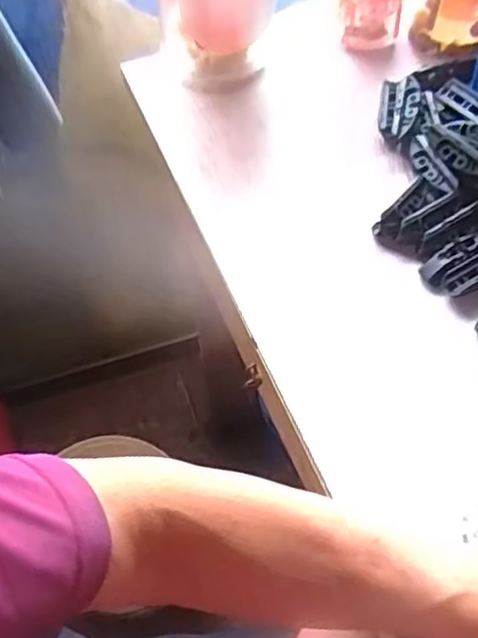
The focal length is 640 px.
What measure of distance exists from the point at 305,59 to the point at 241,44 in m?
0.071

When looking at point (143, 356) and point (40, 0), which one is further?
point (143, 356)

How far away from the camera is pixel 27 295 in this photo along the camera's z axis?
4.418 ft

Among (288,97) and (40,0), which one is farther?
(40,0)

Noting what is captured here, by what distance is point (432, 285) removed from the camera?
52.5cm

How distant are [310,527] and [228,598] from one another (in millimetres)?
62

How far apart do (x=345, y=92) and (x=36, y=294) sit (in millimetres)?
866

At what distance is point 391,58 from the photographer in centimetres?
72.6

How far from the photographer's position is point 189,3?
0.651 metres

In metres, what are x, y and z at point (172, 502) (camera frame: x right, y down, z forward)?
(-0.034, 0.095, 0.318)

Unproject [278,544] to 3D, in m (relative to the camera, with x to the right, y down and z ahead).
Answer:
(0.021, 0.123, 0.329)

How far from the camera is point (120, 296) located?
134.8cm

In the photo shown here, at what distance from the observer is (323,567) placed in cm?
33.2

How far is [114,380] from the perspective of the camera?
1.424 m

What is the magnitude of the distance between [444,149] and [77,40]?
1.993 ft

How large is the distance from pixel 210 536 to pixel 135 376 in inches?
44.21

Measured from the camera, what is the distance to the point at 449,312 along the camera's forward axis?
0.516 m

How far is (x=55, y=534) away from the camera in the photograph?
0.276 meters

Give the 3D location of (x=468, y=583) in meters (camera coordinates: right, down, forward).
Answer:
(0.129, 0.149, 0.334)

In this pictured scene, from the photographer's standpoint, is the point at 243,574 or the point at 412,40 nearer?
the point at 243,574

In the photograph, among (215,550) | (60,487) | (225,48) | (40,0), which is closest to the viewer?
(60,487)

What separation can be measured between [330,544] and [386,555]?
0.111 ft

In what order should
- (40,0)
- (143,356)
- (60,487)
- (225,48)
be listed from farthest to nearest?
(143,356) → (40,0) → (225,48) → (60,487)
